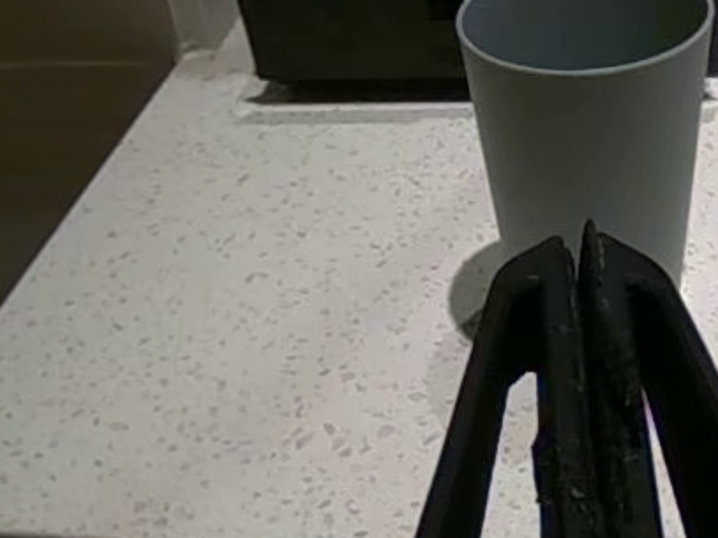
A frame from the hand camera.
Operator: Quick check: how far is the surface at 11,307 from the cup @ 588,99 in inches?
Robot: approx. 9.8 inches
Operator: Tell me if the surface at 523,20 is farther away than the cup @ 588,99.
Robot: yes
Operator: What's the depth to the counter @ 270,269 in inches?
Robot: approx. 17.8 inches
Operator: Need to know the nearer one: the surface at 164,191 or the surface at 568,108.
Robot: the surface at 568,108
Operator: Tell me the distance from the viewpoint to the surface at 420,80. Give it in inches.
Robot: approx. 21.1 inches
